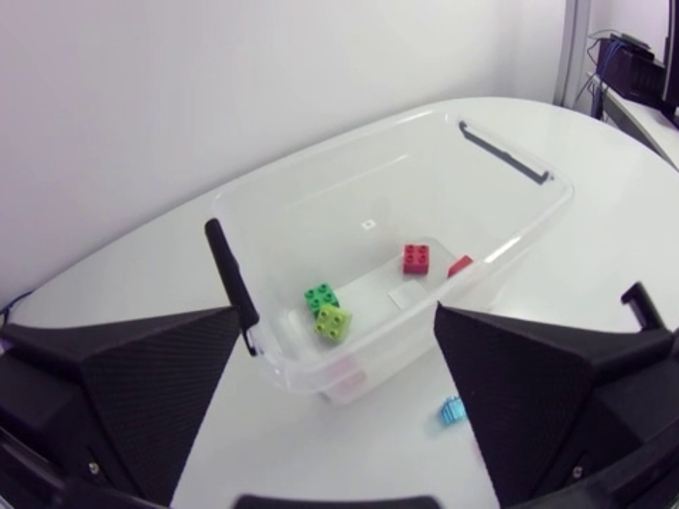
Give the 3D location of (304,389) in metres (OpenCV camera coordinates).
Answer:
(-0.018, 0.071, 0.157)

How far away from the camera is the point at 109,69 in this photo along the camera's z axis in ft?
1.118

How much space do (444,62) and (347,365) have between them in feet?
2.640

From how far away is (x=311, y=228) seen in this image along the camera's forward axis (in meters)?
0.327

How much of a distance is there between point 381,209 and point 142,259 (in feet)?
1.337

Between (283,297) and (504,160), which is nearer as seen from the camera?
(504,160)

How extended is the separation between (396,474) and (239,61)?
0.621 meters

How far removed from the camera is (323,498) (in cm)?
24.0

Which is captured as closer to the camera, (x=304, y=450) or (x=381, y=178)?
(x=304, y=450)

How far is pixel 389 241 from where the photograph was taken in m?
0.398

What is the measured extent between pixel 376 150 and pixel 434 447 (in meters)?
0.303

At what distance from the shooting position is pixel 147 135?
0.454m

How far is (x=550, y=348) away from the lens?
52 mm

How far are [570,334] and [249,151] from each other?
61.9cm

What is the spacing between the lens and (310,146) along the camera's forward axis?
0.657 m

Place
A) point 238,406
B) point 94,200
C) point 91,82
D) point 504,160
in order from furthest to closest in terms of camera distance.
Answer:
1. point 94,200
2. point 91,82
3. point 238,406
4. point 504,160

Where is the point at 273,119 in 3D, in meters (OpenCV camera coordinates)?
(-0.127, -0.259, 0.570)

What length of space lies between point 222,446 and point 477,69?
3.348ft

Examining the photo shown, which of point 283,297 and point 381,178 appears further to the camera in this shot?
point 283,297

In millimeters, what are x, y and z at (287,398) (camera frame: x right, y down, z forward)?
(-54, 153, 314)

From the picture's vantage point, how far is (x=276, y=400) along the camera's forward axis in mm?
312

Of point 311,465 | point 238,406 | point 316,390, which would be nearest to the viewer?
point 316,390

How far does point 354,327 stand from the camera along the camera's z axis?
0.362 m
